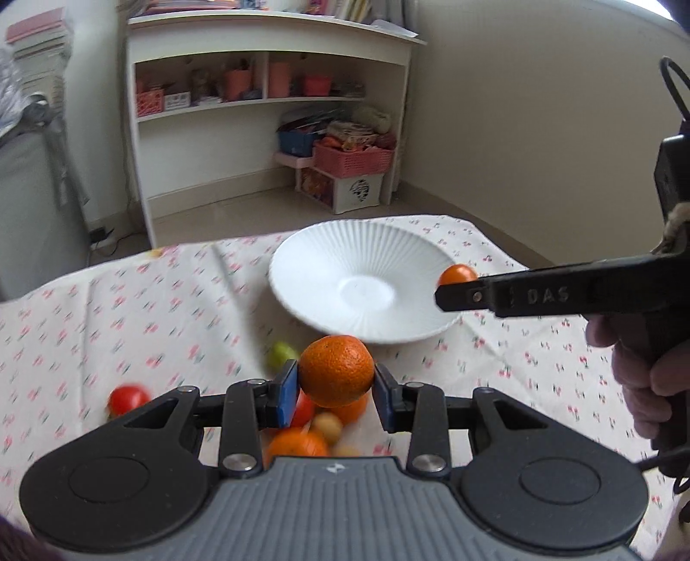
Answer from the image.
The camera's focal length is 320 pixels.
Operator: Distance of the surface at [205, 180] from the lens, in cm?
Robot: Approximately 123.1 centimeters.
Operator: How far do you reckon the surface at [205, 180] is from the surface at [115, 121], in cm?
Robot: Approximately 48.9 centimeters.
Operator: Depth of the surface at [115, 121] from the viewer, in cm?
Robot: Approximately 81.4 centimeters.
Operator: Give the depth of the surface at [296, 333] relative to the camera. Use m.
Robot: Approximately 0.316 meters.
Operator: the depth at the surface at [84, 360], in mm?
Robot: Approximately 249 millimeters.
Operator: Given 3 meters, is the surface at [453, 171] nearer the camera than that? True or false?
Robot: True.
